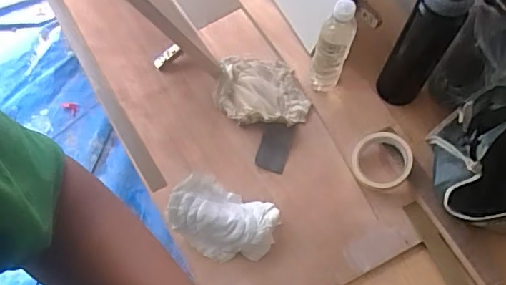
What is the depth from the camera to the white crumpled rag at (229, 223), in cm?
82.5
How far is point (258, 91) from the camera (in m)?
0.909
